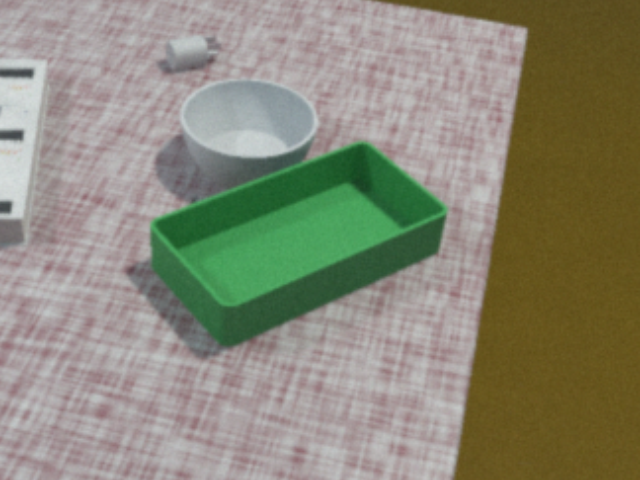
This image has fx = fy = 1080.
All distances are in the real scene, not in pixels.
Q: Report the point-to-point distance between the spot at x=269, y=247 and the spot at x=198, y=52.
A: about 26.8 cm
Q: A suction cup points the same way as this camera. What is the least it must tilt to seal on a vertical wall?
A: about 40°
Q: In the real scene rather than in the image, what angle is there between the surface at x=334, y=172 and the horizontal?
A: about 90°
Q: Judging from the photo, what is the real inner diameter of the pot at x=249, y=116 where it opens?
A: about 10.9 cm
